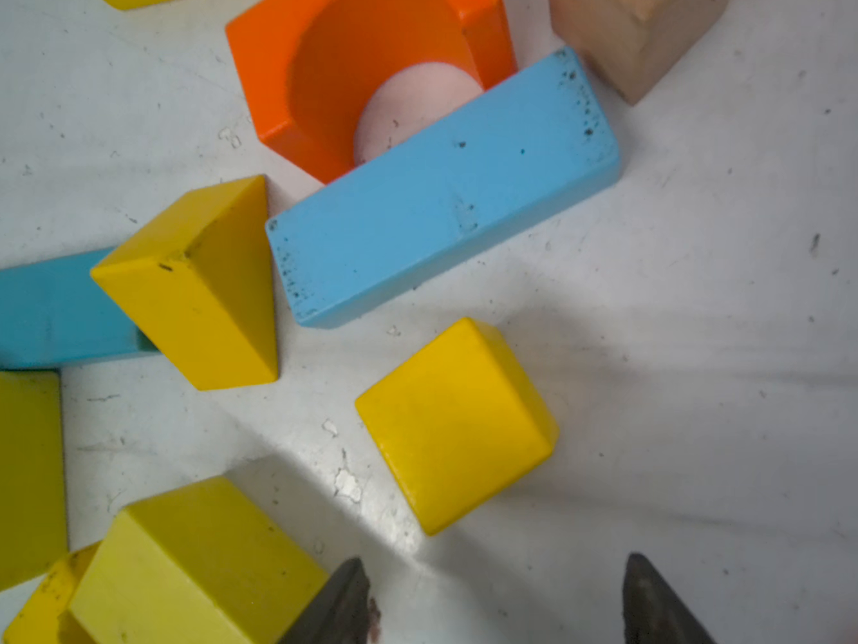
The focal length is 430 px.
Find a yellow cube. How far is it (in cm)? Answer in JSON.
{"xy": [456, 425], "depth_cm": 8.5}
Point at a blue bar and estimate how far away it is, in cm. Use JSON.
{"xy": [446, 183], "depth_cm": 10.2}
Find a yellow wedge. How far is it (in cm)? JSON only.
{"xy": [198, 285], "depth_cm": 10.5}
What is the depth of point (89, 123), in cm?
14.6
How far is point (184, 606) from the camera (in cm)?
9.5
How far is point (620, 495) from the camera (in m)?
0.10
